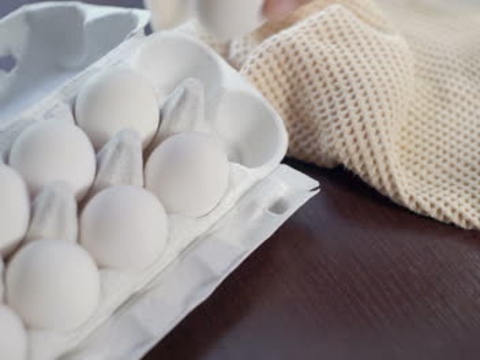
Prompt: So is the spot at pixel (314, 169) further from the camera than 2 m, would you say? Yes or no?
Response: no

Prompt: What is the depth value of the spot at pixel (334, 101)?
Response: 65.0 cm

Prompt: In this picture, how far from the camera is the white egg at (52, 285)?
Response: 50.8 cm

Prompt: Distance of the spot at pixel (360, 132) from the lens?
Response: 63.9 cm

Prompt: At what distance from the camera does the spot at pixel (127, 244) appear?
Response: 53.4 cm

